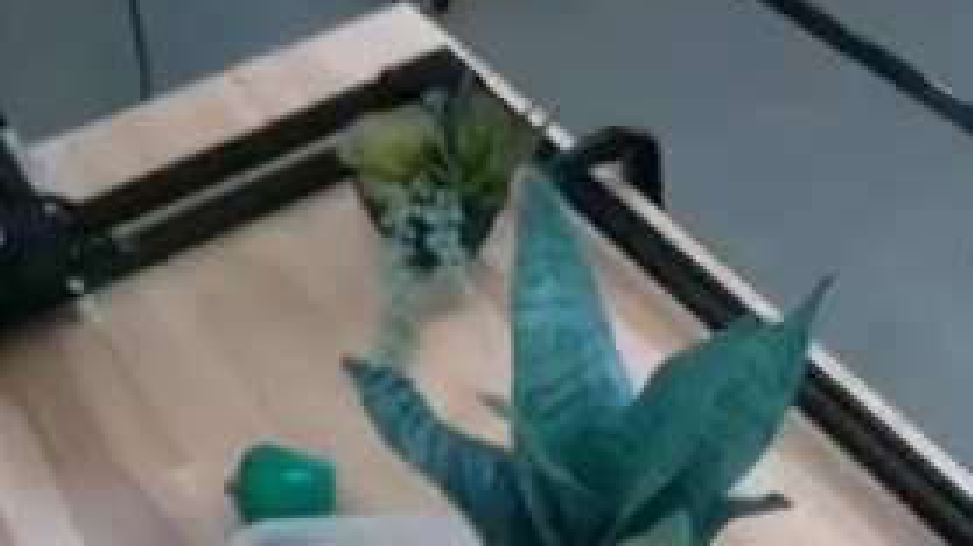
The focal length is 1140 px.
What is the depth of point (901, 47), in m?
2.442
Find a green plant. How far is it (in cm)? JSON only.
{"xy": [439, 152], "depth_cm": 69.6}
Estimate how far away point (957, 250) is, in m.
2.017
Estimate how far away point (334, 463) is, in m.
0.649
